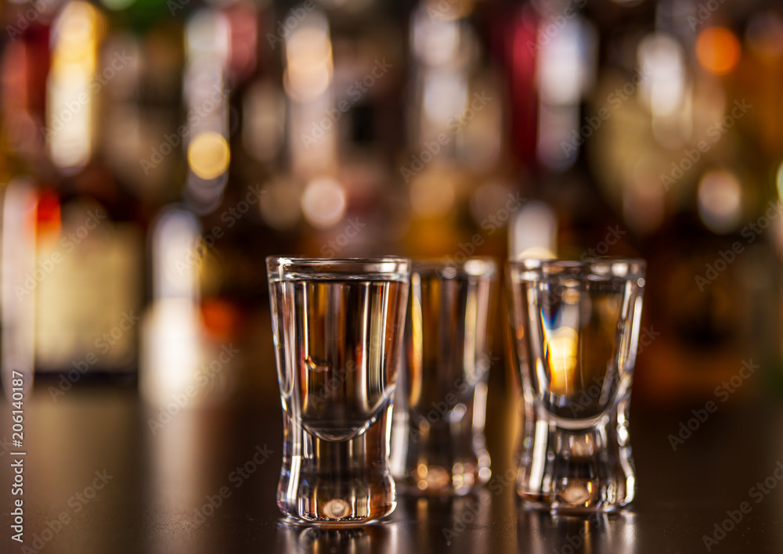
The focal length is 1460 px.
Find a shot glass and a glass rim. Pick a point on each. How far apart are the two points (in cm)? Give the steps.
Shot glass: pixel (337, 382), depth ≈ 46.7 cm
Glass rim: pixel (338, 267), depth ≈ 46.6 cm
Offset across the image ≈ 3.7 cm
Depth offset = 46.7 − 46.6 = 0.1 cm
Straight-line distance = √(offset across the image² + depth offset²) = √(3.7² + 0.1²) = 3.7 cm
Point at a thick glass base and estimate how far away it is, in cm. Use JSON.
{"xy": [337, 476], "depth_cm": 46.9}
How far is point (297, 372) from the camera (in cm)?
47.1
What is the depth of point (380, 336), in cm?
47.3
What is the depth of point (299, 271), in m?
0.469
